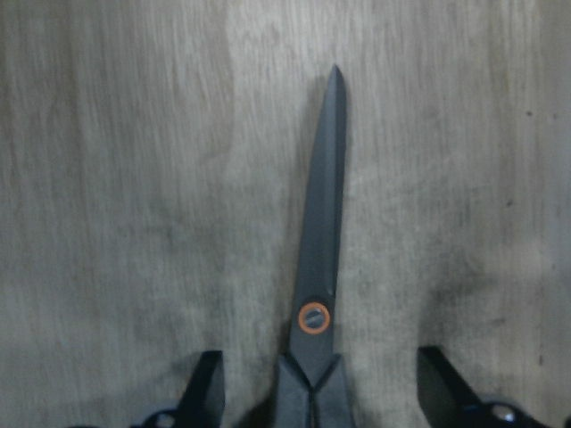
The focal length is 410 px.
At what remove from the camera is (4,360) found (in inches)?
5.68

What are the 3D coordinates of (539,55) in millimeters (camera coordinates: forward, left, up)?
(136, -83, 53)

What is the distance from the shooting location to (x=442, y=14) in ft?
0.440

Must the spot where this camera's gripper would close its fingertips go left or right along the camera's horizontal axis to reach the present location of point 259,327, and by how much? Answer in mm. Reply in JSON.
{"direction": "left", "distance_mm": 22}

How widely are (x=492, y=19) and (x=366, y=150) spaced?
5.9 cm

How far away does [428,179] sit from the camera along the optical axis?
0.462ft

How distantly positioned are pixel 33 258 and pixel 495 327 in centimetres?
16.3

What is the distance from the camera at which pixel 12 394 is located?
0.146m

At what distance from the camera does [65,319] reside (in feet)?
0.468

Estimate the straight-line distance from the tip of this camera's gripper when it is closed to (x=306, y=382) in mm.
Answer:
22

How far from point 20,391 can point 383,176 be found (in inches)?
5.83

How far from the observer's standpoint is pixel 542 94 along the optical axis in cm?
13.7

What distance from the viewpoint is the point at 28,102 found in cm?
13.4

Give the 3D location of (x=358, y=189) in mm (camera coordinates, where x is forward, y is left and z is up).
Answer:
(140, -24, 9)

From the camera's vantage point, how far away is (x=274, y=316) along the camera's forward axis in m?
0.145

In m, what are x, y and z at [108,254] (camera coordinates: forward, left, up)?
(0.140, 0.060, -0.013)

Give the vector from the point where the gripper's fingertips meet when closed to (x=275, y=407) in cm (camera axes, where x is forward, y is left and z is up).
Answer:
(-1.9, 1.6, -0.8)

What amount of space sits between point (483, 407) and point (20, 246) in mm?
150

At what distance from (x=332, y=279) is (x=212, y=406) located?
5.4 centimetres

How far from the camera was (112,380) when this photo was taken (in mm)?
146

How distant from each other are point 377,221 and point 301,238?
2.7 centimetres
